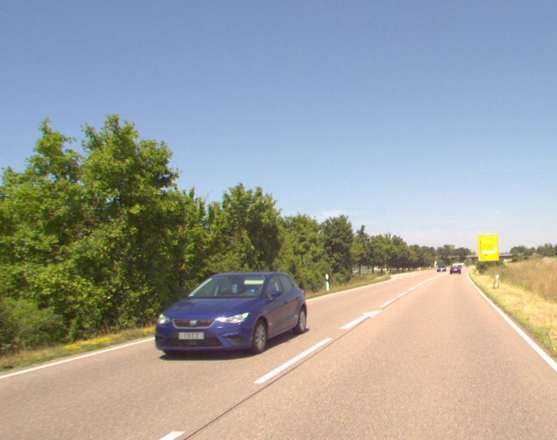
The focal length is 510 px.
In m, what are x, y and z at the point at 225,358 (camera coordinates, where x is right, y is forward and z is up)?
(-0.78, 9.02, -2.30)

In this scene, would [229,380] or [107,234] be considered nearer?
[229,380]

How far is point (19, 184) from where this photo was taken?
54.4 feet

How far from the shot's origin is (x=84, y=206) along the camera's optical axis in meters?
15.9

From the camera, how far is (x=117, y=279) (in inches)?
605

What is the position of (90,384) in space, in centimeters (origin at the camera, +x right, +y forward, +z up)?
(-233, 765, -219)

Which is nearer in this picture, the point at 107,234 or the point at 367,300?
the point at 107,234

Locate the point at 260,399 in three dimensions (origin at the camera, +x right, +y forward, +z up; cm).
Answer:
(-15, 593, -200)

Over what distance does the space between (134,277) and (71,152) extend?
12.2 ft

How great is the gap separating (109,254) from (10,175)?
3.61 m

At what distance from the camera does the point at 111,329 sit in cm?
1477

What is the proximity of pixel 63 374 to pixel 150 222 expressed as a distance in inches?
338

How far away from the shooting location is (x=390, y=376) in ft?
21.8

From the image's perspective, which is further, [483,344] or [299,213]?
[299,213]

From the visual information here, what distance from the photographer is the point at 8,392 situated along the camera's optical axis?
25.0 feet

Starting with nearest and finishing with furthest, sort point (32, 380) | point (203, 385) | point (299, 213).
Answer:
point (203, 385), point (32, 380), point (299, 213)

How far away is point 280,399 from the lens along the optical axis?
5942 millimetres

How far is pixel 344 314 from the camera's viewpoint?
15968 mm

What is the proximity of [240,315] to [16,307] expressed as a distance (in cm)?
547

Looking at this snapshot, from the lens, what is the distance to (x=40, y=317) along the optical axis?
13.3m

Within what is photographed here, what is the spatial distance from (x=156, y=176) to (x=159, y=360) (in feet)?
31.1

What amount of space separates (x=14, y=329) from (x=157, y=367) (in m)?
5.33

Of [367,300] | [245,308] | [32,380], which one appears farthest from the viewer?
[367,300]
